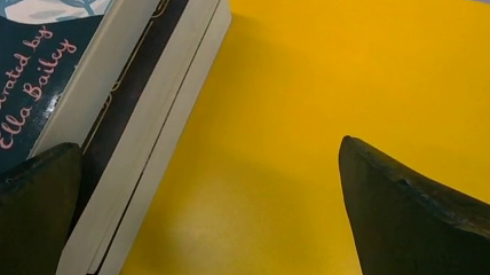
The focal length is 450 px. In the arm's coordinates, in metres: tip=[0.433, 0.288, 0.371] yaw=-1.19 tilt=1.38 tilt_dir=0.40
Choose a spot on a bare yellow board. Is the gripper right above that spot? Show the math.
Bare yellow board: at (467, 88)
Going straight down, the gripper lands at: (228, 205)
Gap right in the image ≈ 0.120 m
Gap up in the image ≈ 0.053 m
Image right, in the arm's axes = (cos(yaw), sin(yaw)) = (cos(-1.19), sin(-1.19)) = (0.372, -0.928)
Image up, in the arm's axes = (-sin(yaw), cos(yaw)) = (0.928, 0.372)
Move = gap right * image right + gap up * image up = 0.120 * (0.372, -0.928) + 0.053 * (0.928, 0.372) = (0.094, -0.092) m
New position = tip + move = (0.433, 0.288) + (0.094, -0.092) = (0.527, 0.196) m
Length of the move = sqrt(0.094^2 + (-0.092)^2) = 0.132 m
Lined up (within 0.02 m)? 0.132 >= 0.02, so no
